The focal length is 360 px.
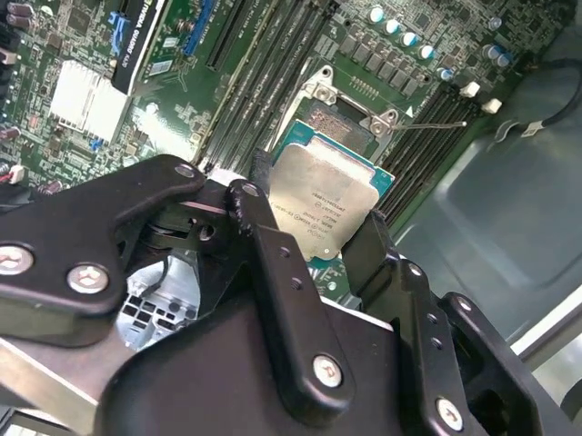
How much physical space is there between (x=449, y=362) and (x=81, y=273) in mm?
78

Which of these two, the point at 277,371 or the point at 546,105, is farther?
the point at 546,105

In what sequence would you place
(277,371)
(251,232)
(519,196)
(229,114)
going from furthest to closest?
(229,114)
(519,196)
(251,232)
(277,371)

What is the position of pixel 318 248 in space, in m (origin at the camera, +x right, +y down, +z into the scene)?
(0.012, 0.014, 0.151)

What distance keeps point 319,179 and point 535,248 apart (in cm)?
12.5

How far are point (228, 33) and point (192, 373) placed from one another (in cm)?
23.1

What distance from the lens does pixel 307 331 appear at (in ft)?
0.22

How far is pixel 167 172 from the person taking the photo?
3.87 inches

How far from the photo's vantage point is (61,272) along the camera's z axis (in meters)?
0.06

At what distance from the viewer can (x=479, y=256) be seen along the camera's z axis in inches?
8.36

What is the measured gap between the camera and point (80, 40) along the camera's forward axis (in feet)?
0.78

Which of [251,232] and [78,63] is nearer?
[251,232]

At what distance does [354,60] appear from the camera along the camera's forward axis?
0.24 meters

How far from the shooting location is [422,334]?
0.09 m

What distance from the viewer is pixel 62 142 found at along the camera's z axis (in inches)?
10.48

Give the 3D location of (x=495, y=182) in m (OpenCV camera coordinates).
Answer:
(0.135, -0.022, 0.234)

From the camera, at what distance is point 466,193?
0.25m

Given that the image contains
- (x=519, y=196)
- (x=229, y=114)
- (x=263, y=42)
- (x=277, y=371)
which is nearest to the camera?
(x=277, y=371)

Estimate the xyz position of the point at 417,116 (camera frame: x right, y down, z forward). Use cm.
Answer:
(9.3, -7.2, 26.0)

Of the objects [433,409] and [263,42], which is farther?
[263,42]

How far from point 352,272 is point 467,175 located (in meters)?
0.17

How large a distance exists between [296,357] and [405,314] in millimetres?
46
